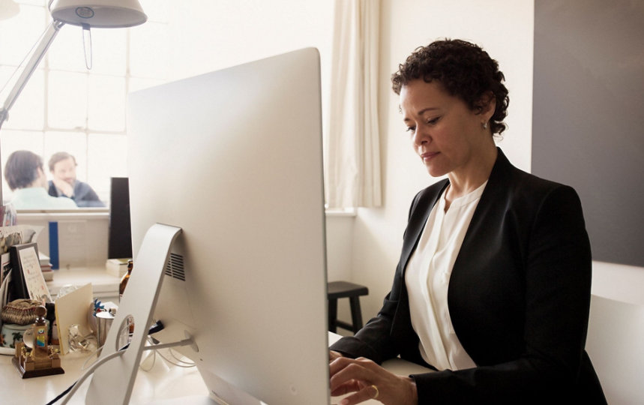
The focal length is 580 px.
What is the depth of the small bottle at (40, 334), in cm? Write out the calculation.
Endpoints: (41, 305), (40, 357)
Physical size ≈ 11.2 cm
Size in the image = √((41 − 40)² + (357 − 305)²) = 52 px
Depth = focal length × physical size ÷ size in the image = 580 × 11.2 ÷ 52 = 124.9 cm
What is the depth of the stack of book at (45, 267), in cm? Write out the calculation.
Endpoints: (41, 252), (49, 281)
Physical size ≈ 12.3 cm
Size in the image = √((49 − 41)² + (281 − 252)²) = 30 px
Depth = focal length × physical size ÷ size in the image = 580 × 12.3 ÷ 30 = 237.8 cm
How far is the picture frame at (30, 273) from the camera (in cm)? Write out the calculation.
Endpoints: (24, 244), (32, 300)
Physical size ≈ 15.5 cm
Size in the image = √((32 − 24)² + (300 − 244)²) = 57 px
Depth = focal length × physical size ÷ size in the image = 580 × 15.5 ÷ 57 = 157.7 cm
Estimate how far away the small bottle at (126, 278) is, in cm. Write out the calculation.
Endpoints: (132, 261), (119, 297)
Physical size ≈ 10.0 cm
Size in the image = √((132 − 119)² + (297 − 261)²) = 38 px
Depth = focal length × physical size ÷ size in the image = 580 × 10.0 ÷ 38 = 152.6 cm
